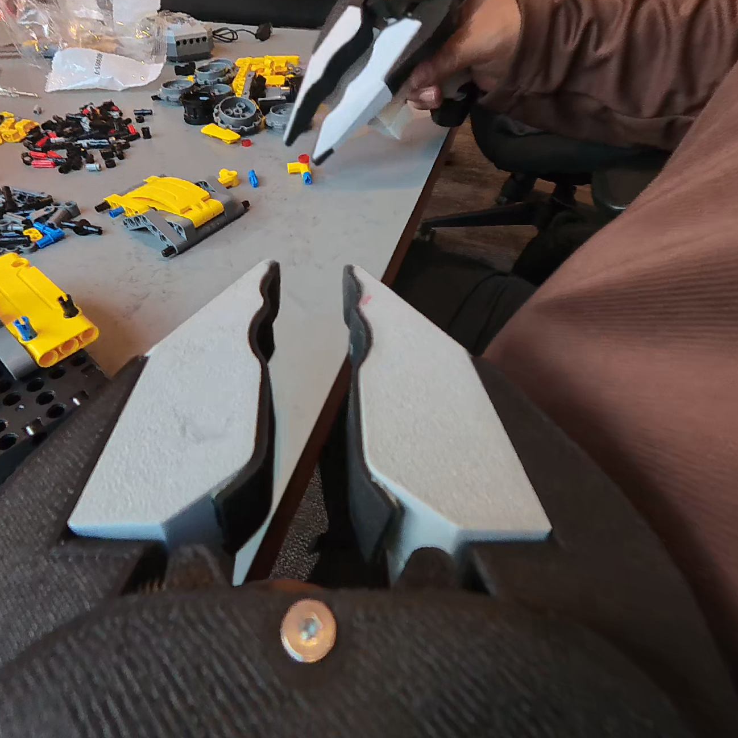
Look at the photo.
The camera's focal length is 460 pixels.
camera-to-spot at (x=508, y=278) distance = 40.6 centimetres
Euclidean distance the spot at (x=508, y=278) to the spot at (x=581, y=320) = 22.6 centimetres
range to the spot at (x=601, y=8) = 30.8 centimetres
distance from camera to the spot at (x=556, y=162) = 81.2 centimetres
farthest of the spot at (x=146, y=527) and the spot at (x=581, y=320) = The spot at (x=581, y=320)
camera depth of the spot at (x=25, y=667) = 4.7 centimetres
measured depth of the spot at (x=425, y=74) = 29.2 centimetres
